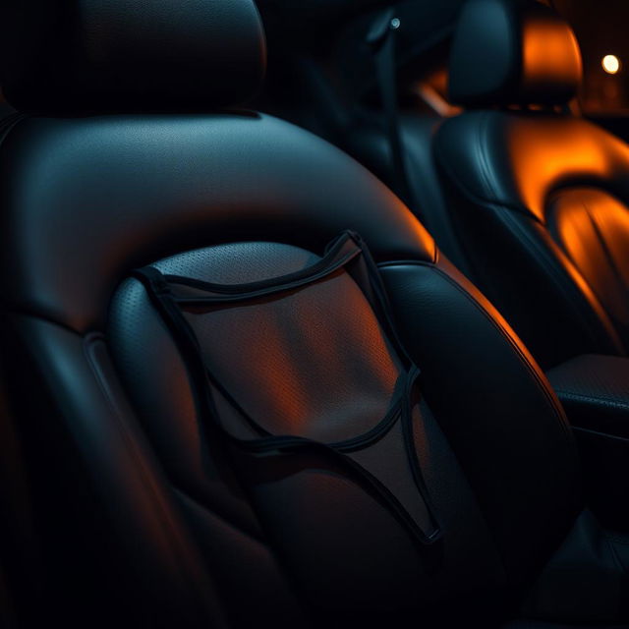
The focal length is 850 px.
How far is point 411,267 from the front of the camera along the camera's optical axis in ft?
3.21

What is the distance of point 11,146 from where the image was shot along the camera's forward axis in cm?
78

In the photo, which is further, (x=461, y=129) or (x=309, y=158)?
(x=461, y=129)

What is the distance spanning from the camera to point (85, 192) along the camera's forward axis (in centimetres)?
77

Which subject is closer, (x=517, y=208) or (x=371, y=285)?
(x=371, y=285)

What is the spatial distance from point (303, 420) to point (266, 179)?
0.87 feet

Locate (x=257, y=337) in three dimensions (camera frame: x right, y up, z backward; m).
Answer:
(-0.06, -0.02, -0.83)

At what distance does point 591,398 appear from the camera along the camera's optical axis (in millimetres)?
1030

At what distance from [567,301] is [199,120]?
0.77 m

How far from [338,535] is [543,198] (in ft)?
2.94

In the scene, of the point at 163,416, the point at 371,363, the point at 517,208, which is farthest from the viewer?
the point at 517,208

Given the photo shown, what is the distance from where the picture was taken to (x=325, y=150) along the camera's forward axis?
99cm

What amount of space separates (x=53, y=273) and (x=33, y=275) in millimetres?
16

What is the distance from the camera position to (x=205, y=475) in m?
0.74

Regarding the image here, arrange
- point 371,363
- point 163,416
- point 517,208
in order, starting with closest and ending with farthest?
point 163,416
point 371,363
point 517,208

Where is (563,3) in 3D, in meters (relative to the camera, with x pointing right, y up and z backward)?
(0.62, 0.77, -2.10)

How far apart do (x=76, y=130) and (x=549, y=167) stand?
100 centimetres

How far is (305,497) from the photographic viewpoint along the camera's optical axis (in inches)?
30.8

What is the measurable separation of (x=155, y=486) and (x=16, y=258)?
0.22 m

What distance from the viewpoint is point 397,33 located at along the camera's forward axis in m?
1.94

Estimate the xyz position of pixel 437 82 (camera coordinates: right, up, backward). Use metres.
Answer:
(0.29, 0.55, -2.01)

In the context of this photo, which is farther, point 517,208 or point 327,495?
point 517,208

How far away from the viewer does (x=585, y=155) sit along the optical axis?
1644 mm
